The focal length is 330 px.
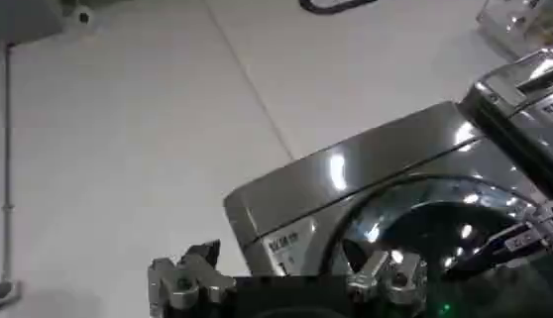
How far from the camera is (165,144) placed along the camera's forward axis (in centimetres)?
179.4

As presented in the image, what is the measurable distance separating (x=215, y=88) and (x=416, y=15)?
1.685 meters

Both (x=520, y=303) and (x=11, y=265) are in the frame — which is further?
(x=11, y=265)

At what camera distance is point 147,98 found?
2.004 meters

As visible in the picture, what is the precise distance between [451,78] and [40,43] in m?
2.880

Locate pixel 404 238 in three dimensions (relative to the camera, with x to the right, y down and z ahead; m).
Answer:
(0.273, 0.169, 0.700)

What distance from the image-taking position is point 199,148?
5.852 ft

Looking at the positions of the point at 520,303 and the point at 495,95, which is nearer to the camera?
the point at 520,303

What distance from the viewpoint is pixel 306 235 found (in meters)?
0.689

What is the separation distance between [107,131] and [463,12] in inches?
107.02

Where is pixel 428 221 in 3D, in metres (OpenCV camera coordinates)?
(0.330, 0.136, 0.714)

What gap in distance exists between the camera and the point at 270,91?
6.737 ft

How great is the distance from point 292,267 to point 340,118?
1395 mm

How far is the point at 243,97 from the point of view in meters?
2.021

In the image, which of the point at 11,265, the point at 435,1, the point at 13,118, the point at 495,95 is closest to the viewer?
the point at 495,95

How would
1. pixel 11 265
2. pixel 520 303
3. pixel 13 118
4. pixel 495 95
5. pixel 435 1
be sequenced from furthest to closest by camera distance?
pixel 435 1, pixel 13 118, pixel 11 265, pixel 495 95, pixel 520 303

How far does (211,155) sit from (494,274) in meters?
1.377

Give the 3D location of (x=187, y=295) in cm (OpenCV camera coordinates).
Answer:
(-4.0, 6.2, 14.5)

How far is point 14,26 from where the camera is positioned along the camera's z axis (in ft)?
7.405

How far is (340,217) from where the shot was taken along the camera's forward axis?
71.1 cm

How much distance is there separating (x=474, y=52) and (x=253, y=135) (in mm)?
1680

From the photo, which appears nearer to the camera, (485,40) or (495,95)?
(495,95)

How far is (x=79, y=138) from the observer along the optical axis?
5.952 feet
